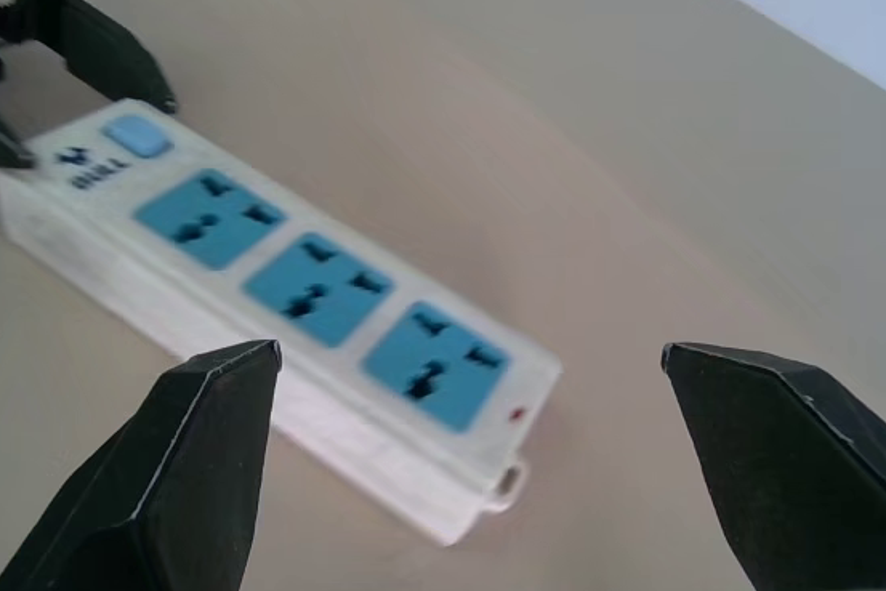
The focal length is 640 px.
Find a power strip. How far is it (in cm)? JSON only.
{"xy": [410, 393], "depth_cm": 19.2}
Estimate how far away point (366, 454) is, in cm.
19.2
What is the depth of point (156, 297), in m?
0.20
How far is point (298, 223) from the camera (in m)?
0.22
